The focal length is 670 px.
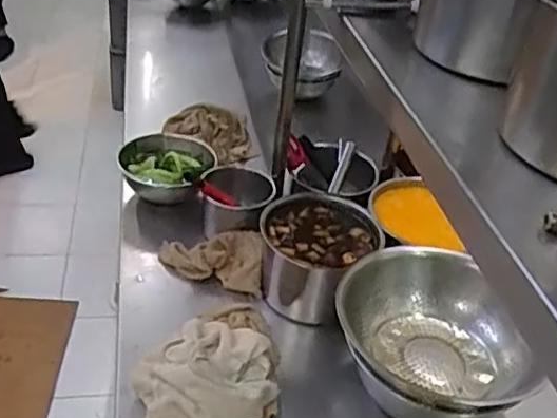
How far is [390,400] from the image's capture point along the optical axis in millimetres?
824

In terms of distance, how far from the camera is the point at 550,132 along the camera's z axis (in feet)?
1.443

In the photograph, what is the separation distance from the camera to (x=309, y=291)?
961 mm

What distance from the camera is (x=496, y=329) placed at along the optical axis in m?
0.840

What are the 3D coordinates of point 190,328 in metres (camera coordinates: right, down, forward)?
(-0.113, 0.153, 0.855)

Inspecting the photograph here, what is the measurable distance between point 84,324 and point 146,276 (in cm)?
115.4

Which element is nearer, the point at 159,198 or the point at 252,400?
the point at 252,400

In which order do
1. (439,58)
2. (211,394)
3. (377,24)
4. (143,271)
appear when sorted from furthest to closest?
(143,271)
(211,394)
(377,24)
(439,58)

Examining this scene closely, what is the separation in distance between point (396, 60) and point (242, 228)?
1.498 ft

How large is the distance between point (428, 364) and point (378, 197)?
30.9cm

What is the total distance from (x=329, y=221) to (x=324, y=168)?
0.503 ft

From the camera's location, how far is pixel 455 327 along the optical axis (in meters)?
0.904

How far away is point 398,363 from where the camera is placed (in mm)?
850

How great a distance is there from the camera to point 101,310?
2.100 metres

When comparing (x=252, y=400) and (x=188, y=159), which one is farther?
(x=188, y=159)

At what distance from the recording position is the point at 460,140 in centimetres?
56.6

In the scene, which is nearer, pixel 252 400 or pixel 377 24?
pixel 377 24

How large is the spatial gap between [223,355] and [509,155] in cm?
49.7

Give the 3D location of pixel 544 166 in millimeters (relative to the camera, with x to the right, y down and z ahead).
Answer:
(179, -29, 450)

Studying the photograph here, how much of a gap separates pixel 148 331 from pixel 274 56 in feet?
2.549

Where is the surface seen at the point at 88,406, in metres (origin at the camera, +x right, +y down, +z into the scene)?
(-0.517, 0.536, 1.822)

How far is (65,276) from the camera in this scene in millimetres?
2193

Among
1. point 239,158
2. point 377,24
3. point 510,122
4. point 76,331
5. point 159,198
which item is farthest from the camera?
point 76,331
